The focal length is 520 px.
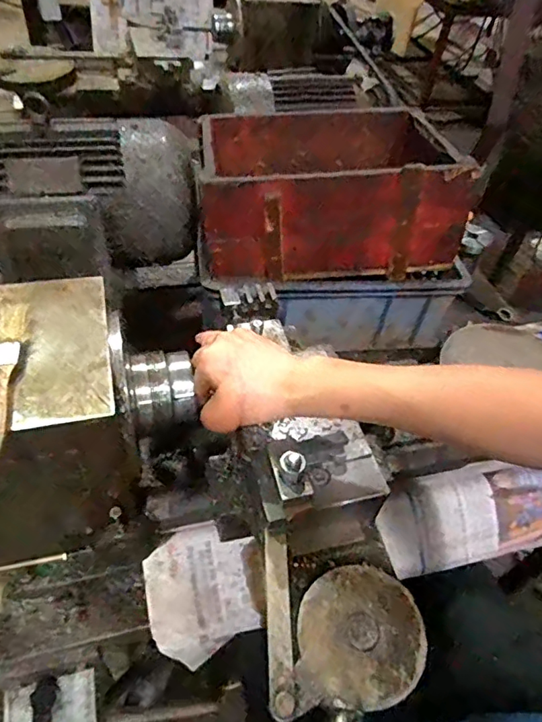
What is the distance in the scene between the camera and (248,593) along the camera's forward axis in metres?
0.579

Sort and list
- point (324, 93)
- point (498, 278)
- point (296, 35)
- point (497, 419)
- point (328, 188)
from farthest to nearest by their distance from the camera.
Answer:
point (498, 278)
point (296, 35)
point (324, 93)
point (328, 188)
point (497, 419)

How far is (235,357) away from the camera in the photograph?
0.417m

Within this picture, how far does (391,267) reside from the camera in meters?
0.739

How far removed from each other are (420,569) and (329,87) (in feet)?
2.824

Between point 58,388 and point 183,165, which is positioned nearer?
point 58,388

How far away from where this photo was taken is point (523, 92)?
55.09 inches

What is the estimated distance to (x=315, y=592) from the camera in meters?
0.422

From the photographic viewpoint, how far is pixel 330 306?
2.543ft

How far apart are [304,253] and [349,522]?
0.390 meters

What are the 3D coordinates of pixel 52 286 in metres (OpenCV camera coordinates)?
(-0.190, -0.065, 0.448)

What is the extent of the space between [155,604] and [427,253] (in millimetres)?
574

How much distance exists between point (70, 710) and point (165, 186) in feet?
2.008

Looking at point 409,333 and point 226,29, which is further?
point 226,29

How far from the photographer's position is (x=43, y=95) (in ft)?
3.855

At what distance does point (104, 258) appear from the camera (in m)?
0.637

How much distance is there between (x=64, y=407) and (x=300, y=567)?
9.57 inches

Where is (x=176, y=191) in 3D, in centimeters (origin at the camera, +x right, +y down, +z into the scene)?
(-12.4, -22.3, 67.9)

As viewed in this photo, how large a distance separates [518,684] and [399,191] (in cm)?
58.4

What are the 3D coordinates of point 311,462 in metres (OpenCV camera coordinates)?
(0.036, 0.090, 0.460)

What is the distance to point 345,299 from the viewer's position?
2.516 ft

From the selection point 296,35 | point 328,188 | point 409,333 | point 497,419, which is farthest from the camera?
point 296,35

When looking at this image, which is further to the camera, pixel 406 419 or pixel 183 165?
pixel 183 165
